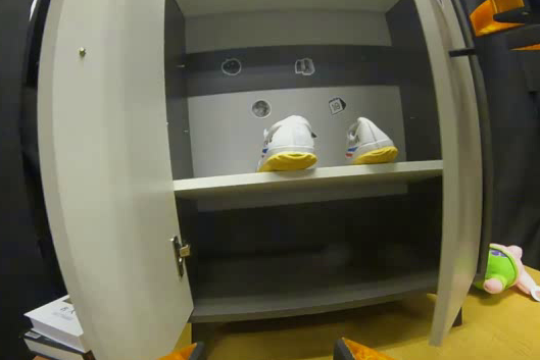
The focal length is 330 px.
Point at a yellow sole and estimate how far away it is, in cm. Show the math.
Location: (286, 161)
Edges: (263, 162), (316, 160)
Size in pixels = sqrt((316 - 263)^2 + (162 - 160)^2) = 53 px
True size ≈ 6.8 cm
Depth = focal length * true size / size in pixels = 330 * 6.8 / 53 = 42.3 cm
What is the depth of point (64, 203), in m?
0.18
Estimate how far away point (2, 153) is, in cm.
65.8
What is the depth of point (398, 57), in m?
0.64
